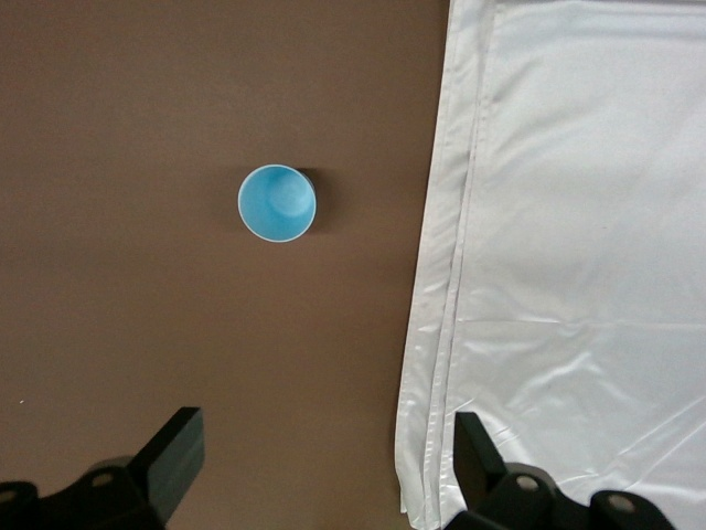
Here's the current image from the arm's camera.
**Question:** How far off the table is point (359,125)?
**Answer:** 0.0 inches

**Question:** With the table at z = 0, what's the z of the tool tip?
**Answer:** 14.2 inches

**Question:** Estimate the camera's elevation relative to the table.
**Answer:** 19.7 inches

